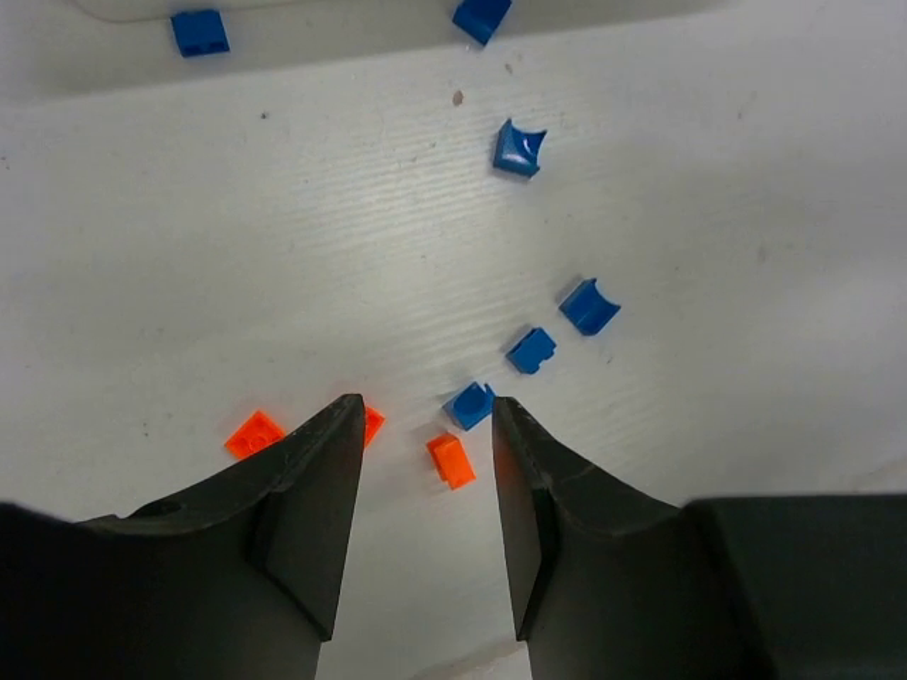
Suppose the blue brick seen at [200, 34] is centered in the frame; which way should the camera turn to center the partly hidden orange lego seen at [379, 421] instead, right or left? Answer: Right
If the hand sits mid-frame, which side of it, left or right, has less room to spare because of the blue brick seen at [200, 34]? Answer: Left
